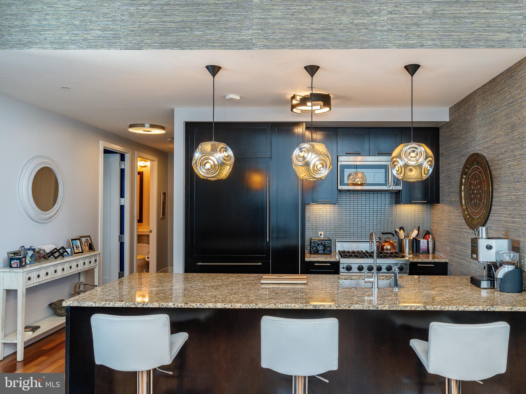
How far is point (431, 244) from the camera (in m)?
4.850
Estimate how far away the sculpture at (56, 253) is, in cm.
453.9
